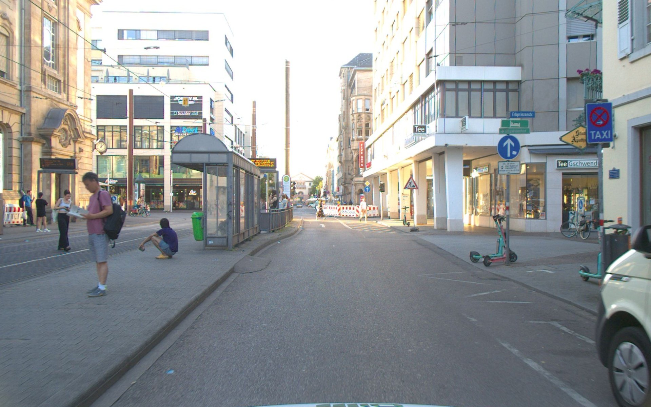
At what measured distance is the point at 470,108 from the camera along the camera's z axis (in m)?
28.2

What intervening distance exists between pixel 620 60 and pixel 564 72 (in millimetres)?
14761

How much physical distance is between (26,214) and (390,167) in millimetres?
26921

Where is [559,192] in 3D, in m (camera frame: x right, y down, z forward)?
(13.41, -0.45, 32.03)

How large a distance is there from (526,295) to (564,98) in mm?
20070

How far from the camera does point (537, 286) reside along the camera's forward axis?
10.5 m

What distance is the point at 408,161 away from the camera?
38.9 metres

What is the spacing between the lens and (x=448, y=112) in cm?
2822

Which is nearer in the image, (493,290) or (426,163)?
(493,290)

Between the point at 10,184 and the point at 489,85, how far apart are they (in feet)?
88.0

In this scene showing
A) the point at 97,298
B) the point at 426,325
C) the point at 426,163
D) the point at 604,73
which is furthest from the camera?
the point at 426,163

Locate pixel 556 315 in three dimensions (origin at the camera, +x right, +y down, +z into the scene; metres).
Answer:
(3.23, 1.57, 7.86)

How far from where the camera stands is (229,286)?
9792 millimetres

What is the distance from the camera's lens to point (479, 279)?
11.5m

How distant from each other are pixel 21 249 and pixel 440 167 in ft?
72.7

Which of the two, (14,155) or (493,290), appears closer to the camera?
(493,290)

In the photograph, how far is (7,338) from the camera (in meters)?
5.28

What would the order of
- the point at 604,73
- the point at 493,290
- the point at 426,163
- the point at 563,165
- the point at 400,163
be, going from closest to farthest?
the point at 493,290 → the point at 604,73 → the point at 563,165 → the point at 426,163 → the point at 400,163

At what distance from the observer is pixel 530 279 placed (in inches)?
443

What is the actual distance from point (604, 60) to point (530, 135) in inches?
530

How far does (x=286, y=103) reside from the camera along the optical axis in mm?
46648

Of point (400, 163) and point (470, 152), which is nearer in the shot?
point (470, 152)

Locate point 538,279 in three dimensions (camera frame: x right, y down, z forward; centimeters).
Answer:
(424, 155, 1117)
